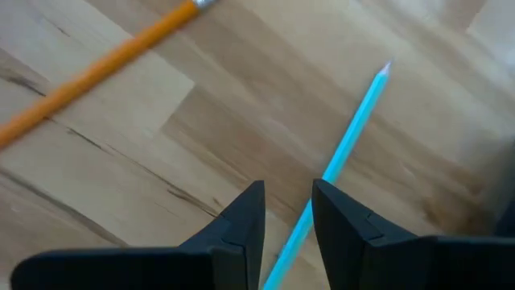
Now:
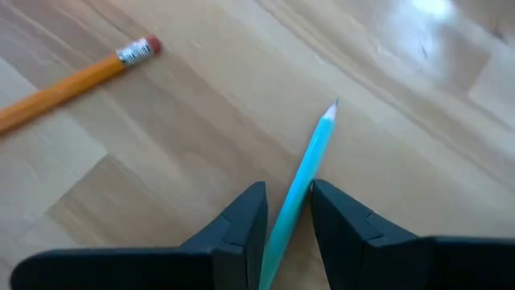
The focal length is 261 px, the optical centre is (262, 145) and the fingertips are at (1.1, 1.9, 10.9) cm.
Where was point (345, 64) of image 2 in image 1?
[374, 8]
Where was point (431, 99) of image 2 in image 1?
[437, 32]
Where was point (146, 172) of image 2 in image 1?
[227, 97]
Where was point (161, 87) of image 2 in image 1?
[227, 29]
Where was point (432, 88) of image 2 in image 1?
[439, 24]
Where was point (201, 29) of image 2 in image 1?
out of view
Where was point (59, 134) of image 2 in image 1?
[153, 70]
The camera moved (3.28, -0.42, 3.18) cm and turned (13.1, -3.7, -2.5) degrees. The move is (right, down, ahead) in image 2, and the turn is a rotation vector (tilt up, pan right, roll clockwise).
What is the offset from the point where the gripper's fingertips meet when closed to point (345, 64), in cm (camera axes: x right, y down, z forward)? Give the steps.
Match in image 1: (374, 8)
Lens distortion: small
Corrected for the turn = (374, 8) rotated by (-13.1, 3.7, 2.5) degrees = (388, 79)
Shift in x = 388 − 345 = 43 px
Pixels from centre = 388 − 262 = 126 px
Depth = (focal length × move right − pixels from centre × move ahead) / shift = (261 × 3.28 − 126 × 3.18) / 43 = (856.08 − 400.68) / 43 = 455.4 / 43 = 10.6 cm
Right of the camera = (x − centre x) × depth / focal length = (345 − 262) × 10.6 / 261 = 3.4 cm
Down from the camera = (y − centre y) × depth / focal length = (64 − 145) × 10.6 / 261 = -3.3 cm
From the fingertips = (right, down, depth) − fingertips = (3.4, -3.3, 10.6) − (1.1, 1.9, 10.9) = (2.3, -5.2, -0.3) cm
Between the fingers? no
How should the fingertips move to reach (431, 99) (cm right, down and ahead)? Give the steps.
Match in image 1: (437, 32)
Lens distortion: small
Corrected for the turn = (437, 32) rotated by (-13.1, 3.7, 2.5) degrees = (453, 102)
Shift in x = 453 − 431 = 22 px
Pixels from centre = 453 − 262 = 191 px
Depth = (focal length × move right − pixels from centre × move ahead) / shift = (261 × 3.28 − 191 × 3.18) / 22 = (856.08 − 607.38) / 22 = 248.7 / 22 = 11.3 cm
Right of the camera = (x − centre x) × depth / focal length = (431 − 262) × 11.3 / 261 = 7.3 cm
Down from the camera = (y − centre y) × depth / focal length = (99 − 145) × 11.3 / 261 = -2.0 cm
From the fingertips = (right, down, depth) − fingertips = (7.3, -2.0, 11.3) − (1.1, 1.9, 10.9) = (6.2, -3.9, 0.4) cm
Between the fingers? no
